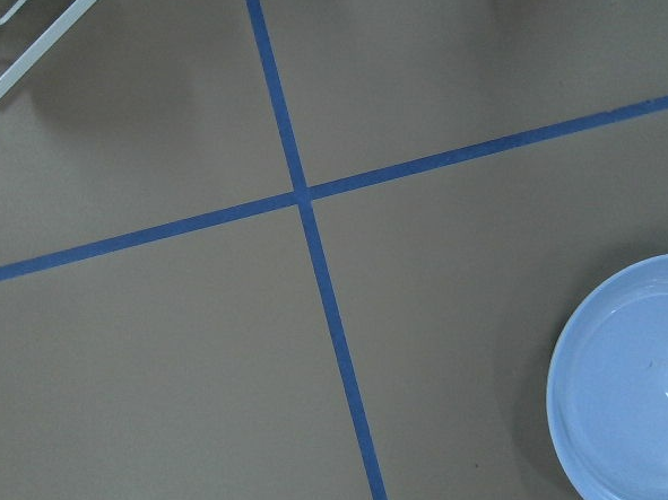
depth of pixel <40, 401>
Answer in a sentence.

Relative to the camera, pixel <40, 401> sits at a depth of 37.7 centimeters.

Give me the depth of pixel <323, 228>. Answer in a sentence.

The distance from the camera to pixel <323, 228> is 38.4 centimeters.

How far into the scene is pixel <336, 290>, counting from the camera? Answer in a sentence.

The camera depth at pixel <336, 290> is 38.3 centimeters.

